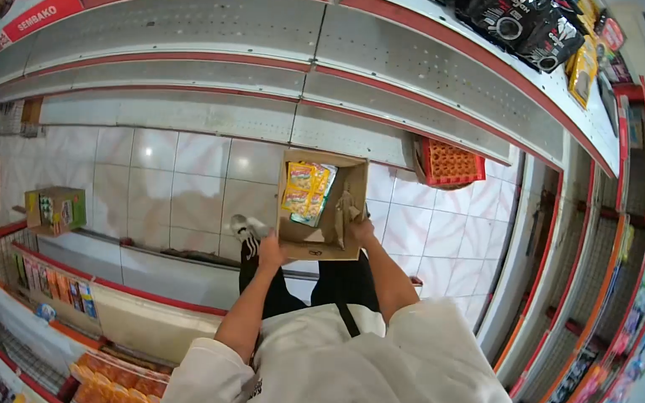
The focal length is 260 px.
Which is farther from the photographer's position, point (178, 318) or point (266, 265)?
point (178, 318)

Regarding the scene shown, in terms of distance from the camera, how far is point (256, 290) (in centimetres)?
49.6

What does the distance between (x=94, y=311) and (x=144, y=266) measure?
40.0cm

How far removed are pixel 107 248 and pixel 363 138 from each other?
4.822 ft

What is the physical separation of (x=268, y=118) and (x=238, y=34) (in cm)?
66.2

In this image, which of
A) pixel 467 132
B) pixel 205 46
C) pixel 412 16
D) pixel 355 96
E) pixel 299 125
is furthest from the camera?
pixel 299 125

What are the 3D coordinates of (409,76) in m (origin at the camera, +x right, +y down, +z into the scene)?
(0.180, -0.259, 0.470)

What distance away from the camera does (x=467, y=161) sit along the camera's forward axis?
43.99 inches

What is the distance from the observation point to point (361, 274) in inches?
30.98

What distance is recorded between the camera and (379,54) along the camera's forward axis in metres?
0.45

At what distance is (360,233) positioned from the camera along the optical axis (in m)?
0.69

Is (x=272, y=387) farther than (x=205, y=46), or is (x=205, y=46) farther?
(x=205, y=46)

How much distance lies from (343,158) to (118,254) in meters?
1.27

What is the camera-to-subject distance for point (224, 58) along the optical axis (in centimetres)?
41.2

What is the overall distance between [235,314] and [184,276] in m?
0.96

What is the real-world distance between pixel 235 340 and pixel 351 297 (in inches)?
15.06

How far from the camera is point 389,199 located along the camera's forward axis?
1.41m

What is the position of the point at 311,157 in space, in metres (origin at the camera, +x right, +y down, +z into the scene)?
(-0.036, -0.143, 0.835)

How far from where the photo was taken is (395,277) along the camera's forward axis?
472 millimetres

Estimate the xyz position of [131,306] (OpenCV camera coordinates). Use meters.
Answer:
(-0.815, 0.446, 0.812)

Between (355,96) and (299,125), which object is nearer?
(355,96)

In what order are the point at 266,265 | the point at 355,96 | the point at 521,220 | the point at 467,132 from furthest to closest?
the point at 521,220 → the point at 467,132 → the point at 355,96 → the point at 266,265

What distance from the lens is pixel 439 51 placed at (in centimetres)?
47.3
